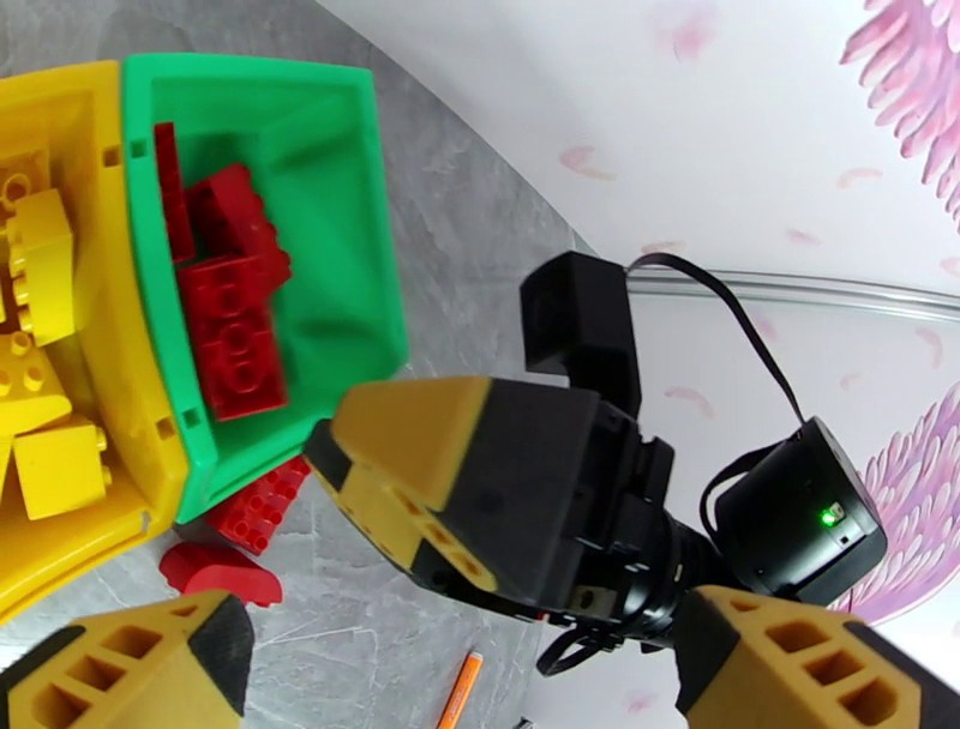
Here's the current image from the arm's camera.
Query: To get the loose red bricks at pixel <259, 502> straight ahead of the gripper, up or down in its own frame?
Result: down
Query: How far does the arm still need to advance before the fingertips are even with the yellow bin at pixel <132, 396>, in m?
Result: 0.061 m
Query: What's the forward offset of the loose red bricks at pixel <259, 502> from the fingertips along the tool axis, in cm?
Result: 12.4 cm
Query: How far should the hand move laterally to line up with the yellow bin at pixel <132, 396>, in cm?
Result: left 11.0 cm
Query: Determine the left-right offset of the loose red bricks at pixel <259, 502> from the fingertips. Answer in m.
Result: left 0.107 m
